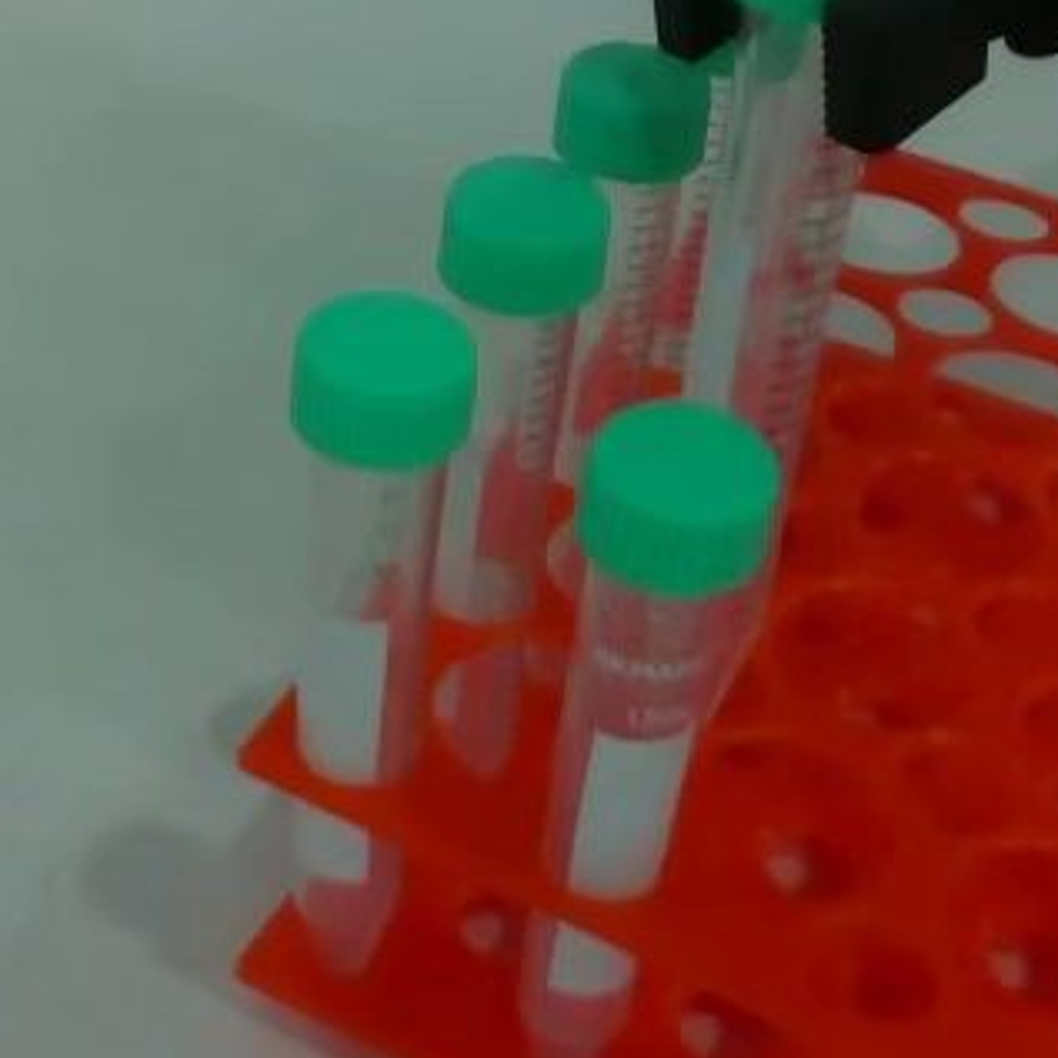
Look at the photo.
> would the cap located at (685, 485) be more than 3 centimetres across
No
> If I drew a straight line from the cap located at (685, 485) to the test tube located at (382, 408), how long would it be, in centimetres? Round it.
3
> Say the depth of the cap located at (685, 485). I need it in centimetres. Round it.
21
